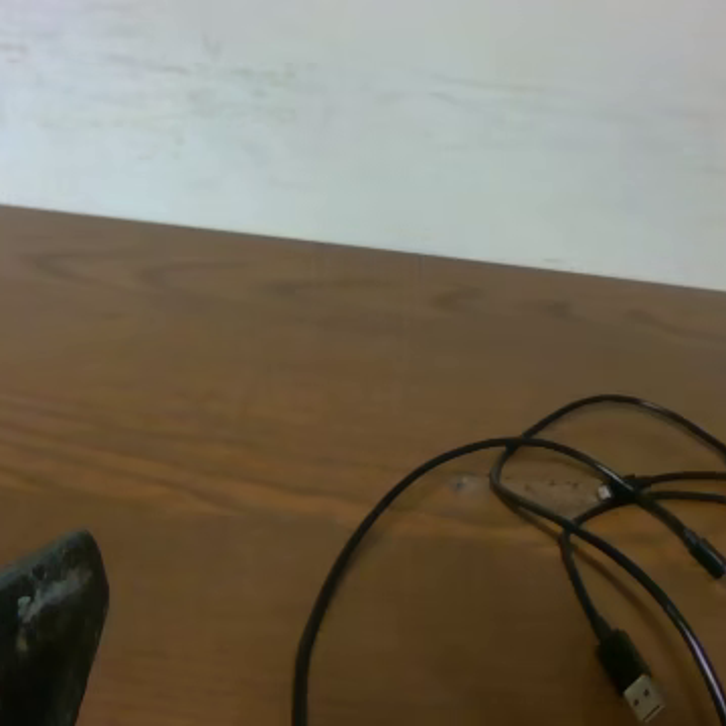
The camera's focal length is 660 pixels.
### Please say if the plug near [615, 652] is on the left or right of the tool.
right

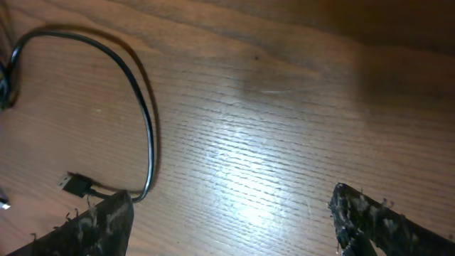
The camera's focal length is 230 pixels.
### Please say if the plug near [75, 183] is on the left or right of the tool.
left

